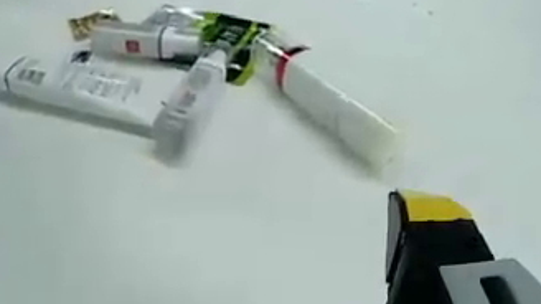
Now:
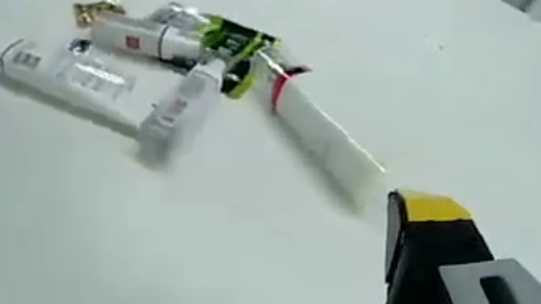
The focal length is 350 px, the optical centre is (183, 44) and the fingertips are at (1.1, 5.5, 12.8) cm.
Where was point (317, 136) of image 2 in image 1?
[327, 111]
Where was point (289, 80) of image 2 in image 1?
[290, 60]
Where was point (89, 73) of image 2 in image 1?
[96, 80]
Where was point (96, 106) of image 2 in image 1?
[105, 111]
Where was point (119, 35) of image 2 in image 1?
[118, 41]
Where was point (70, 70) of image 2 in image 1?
[76, 79]
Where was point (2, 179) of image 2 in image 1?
[13, 192]
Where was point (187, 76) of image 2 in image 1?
[190, 71]
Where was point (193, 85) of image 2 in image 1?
[199, 77]
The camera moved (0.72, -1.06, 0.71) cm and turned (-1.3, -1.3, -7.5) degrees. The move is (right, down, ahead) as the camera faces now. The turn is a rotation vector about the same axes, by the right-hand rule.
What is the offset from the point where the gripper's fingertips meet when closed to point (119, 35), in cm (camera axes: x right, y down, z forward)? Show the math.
Match in image 1: (118, 41)
Lens distortion: small
Corrected for the turn = (118, 41) rotated by (1.3, 1.3, 7.5) degrees = (128, 25)
Disparity in y = 25 − 35 = -10 px
Pixels from centre = 25 − 44 = -19 px
Depth = (focal length × move down − pixels from centre × move ahead) ÷ disparity = (350 × (-1.06) − (-19) × 0.71) ÷ (-10) = (-371 − (-13.49)) ÷ (-10) = -357.51 ÷ (-10) = 35.8 cm
Right of the camera = (x − centre x) × depth ÷ focal length = (119 − 183) × 35.8 ÷ 350 = -6.5 cm
Down from the camera = (y − centre y) × depth ÷ focal length = (35 − 44) × 35.8 ÷ 350 = -0.9 cm
From the fingertips = (right, down, depth) − fingertips = (-6.5, -0.9, 35.8) − (1.1, 5.5, 12.8) = (-7.6, -6.4, 23.0) cm
Would the fingertips close on that exact spot? no
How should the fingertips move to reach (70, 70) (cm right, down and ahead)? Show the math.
Match in image 1: (76, 79)
Lens distortion: small
Corrected for the turn = (76, 79) rotated by (1.3, 1.3, 7.5) degrees = (82, 57)
Disparity in y = 57 − 70 = -13 px
Pixels from centre = 57 − 44 = 13 px
Depth = (focal length × move down − pixels from centre × move ahead) ÷ disparity = (350 × (-1.06) − 13 × 0.71) ÷ (-13) = (-371 − 9.23) ÷ (-13) = -380.23 ÷ (-13) = 29.2 cm
Right of the camera ≈ -9.9 cm
Down from the camera ≈ 2.3 cm
From the fingertips = (right, down, depth) − fingertips = (-9.9, 2.3, 29.2) − (1.1, 5.5, 12.8) = (-11.0, -3.2, 16.4) cm
Would the fingertips close on that exact spot? no
